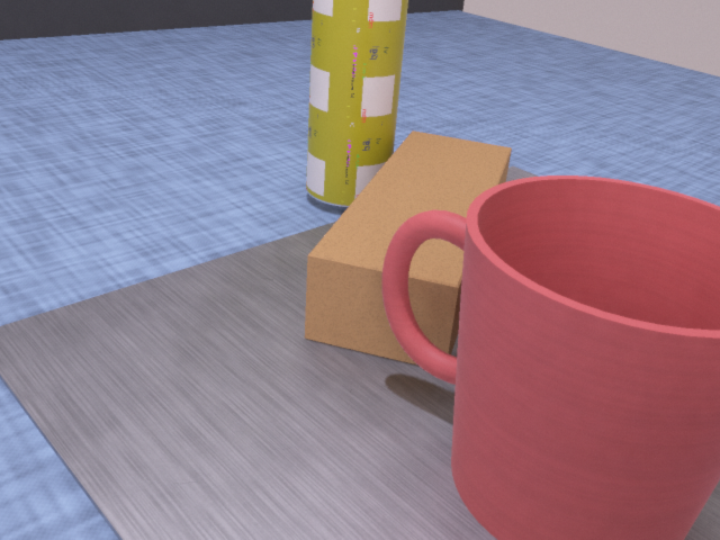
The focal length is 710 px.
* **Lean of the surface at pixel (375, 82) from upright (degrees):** 0
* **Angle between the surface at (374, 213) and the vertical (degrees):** 90
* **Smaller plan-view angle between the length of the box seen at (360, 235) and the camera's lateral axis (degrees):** 73
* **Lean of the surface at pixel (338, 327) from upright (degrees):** 0
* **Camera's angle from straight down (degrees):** 61
